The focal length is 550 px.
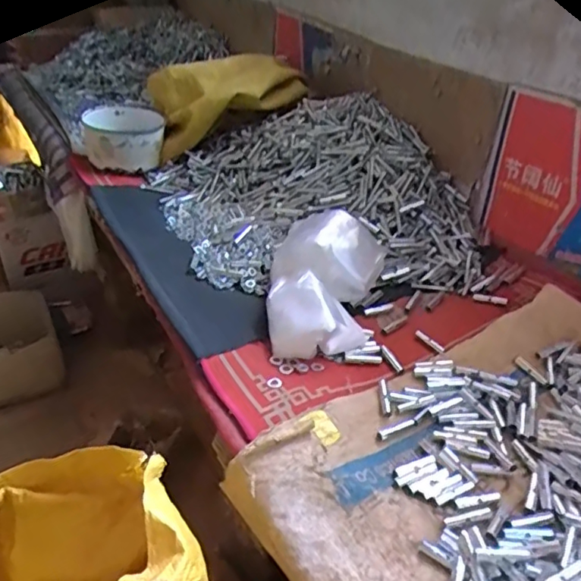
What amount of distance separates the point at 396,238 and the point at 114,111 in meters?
0.596

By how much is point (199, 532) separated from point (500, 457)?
1.953ft

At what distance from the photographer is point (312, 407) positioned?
0.565 meters

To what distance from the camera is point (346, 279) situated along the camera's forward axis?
2.274ft

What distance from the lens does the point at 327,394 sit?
0.581 metres

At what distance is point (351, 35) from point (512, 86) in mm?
388

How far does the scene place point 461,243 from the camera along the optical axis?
0.816 m

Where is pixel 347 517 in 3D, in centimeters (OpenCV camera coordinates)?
(4.9, 19.5, 47.6)

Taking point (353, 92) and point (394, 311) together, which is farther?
point (353, 92)

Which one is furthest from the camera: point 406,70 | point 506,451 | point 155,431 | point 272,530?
point 155,431

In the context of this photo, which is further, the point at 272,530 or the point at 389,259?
the point at 389,259

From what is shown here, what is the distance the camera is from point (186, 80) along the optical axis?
38.20 inches

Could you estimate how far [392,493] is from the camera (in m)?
0.498

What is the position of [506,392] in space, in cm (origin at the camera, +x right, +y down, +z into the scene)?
(23.4, 11.1, 60.1)

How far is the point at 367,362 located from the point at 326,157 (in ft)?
1.266

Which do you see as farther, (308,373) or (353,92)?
(353,92)

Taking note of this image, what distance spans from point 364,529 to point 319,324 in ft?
0.735

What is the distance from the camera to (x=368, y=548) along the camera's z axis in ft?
1.500

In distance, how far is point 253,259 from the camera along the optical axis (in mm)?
780

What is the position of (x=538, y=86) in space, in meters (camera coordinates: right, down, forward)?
(0.326, -0.269, 0.729)

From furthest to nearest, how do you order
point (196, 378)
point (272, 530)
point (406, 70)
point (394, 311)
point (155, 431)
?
point (155, 431) → point (406, 70) → point (394, 311) → point (196, 378) → point (272, 530)

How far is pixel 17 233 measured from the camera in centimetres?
127.4

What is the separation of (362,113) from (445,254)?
31.2cm
